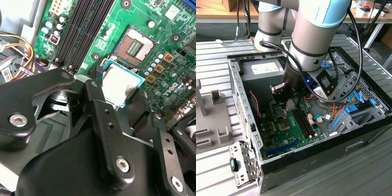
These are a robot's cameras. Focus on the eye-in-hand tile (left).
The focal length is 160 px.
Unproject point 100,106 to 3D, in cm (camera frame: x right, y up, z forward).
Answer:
(0.2, -0.4, 9.0)

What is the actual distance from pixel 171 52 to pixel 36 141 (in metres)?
0.240

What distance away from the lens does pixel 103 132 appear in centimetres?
7.4

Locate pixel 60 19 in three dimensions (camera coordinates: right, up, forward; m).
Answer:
(-0.043, 0.091, 0.190)

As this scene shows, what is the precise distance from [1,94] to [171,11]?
193 mm

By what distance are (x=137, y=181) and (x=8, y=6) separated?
245 millimetres

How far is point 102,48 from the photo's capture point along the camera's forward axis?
216 millimetres

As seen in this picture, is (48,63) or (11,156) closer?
(11,156)

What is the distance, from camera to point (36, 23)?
0.702ft

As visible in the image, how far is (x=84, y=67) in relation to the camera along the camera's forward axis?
9.22 inches

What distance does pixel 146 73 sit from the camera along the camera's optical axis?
0.721 ft

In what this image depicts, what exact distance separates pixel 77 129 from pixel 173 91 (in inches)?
7.49

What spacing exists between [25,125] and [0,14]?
0.214m

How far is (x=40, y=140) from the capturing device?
26.8 cm

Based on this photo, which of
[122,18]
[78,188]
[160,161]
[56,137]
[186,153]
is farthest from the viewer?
[56,137]

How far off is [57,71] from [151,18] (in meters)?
0.144

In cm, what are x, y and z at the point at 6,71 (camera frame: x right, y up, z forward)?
(-12.0, 3.5, 22.0)

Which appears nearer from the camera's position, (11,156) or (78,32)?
(11,156)

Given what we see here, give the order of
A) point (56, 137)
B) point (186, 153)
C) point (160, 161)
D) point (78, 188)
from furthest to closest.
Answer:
point (56, 137), point (186, 153), point (160, 161), point (78, 188)

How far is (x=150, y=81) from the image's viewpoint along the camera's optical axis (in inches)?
8.92

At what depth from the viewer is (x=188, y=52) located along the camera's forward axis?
0.204 meters

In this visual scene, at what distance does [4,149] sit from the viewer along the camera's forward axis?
6.6cm

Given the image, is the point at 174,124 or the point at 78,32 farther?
the point at 174,124
